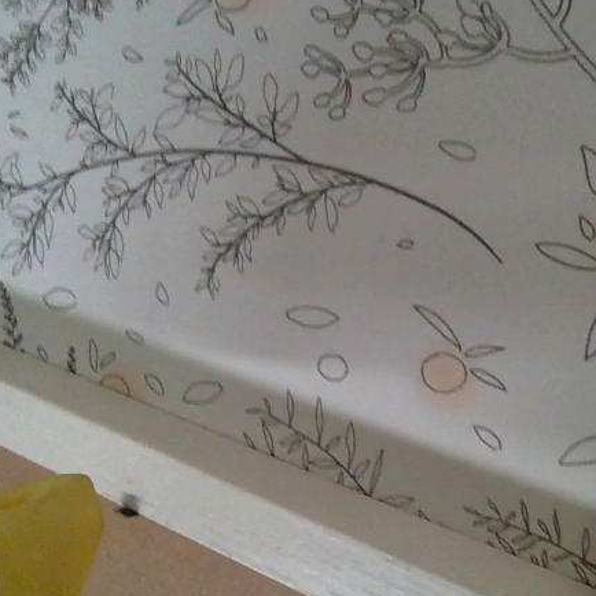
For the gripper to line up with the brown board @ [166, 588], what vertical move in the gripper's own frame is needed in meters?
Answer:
Approximately 0.046 m down.
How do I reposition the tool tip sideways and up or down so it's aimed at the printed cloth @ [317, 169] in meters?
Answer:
You'd go 0.007 m left and 0.048 m up.
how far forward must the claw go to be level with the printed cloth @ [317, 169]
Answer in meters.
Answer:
It's 0.040 m.
